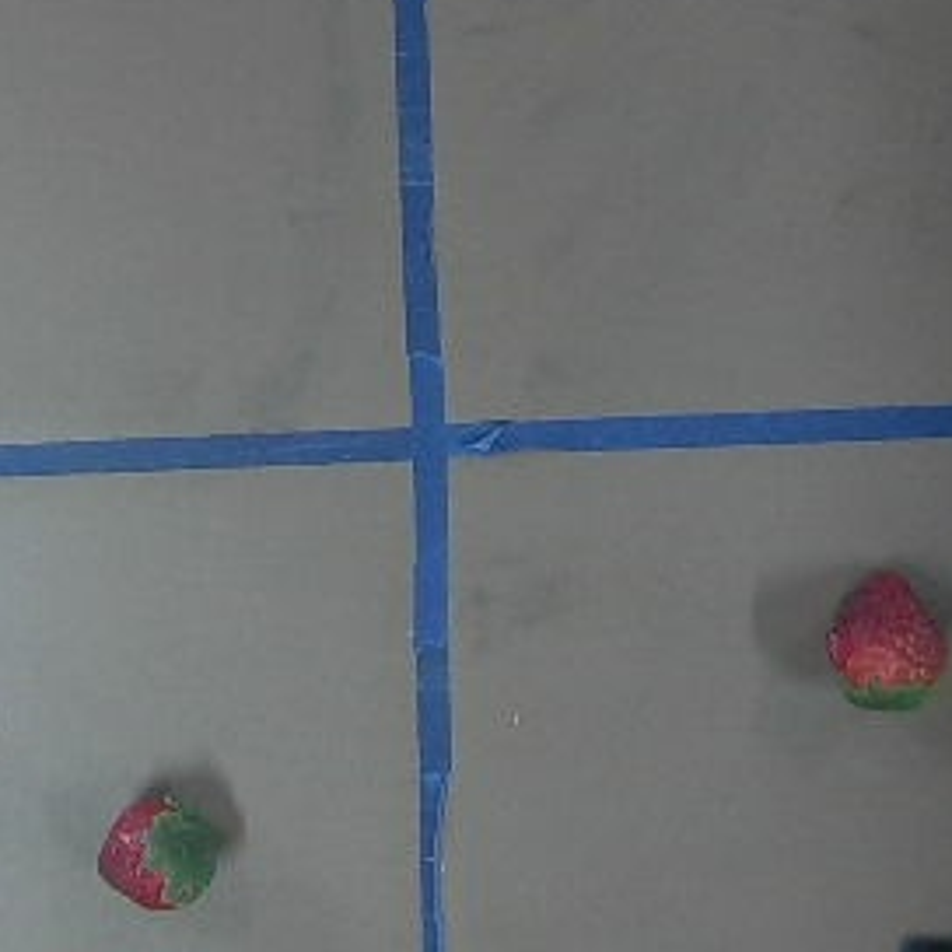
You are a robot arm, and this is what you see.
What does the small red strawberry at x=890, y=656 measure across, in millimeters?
roughly 30 millimeters
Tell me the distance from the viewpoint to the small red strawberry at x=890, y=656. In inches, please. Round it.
Around 18 inches.
